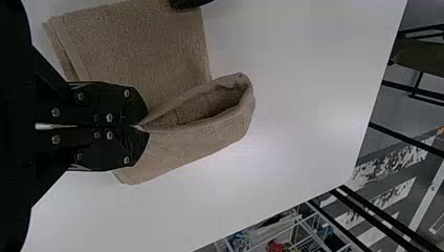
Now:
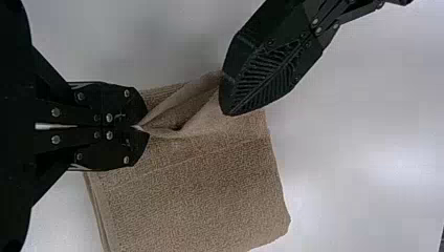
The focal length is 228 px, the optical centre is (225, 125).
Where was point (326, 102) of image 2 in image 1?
[277, 37]
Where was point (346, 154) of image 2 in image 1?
[290, 83]
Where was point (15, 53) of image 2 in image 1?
on the gripper
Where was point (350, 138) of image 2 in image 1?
[294, 70]
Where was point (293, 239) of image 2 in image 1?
[245, 147]
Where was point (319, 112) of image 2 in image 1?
[271, 45]
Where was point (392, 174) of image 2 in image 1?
[325, 104]
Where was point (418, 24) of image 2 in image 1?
out of view
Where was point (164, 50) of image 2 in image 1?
out of view
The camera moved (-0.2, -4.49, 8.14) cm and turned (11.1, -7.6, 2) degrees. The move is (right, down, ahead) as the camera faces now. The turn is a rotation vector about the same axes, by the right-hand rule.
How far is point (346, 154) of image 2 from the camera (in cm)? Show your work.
Same point in image 1: (290, 83)
Lens distortion: small
Corrected for the turn = (290, 83) rotated by (-11.1, 7.6, -2) degrees = (322, 124)
Disparity in y = 124 - 154 = -30 px
Pixels from centre = 124 - 125 = -1 px
Depth = (focal length * move down - pixels from centre * move ahead) / disparity = (228 * (-4.49) - (-1) * 8.14) / (-30) = (-1023.72 - (-8.14)) / (-30) = -1015.58 / (-30) = 33.9 cm
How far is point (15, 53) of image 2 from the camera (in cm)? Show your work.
Same point in image 1: it moves with the camera, so can't triangulate
Estimated depth ~ 8.9 cm
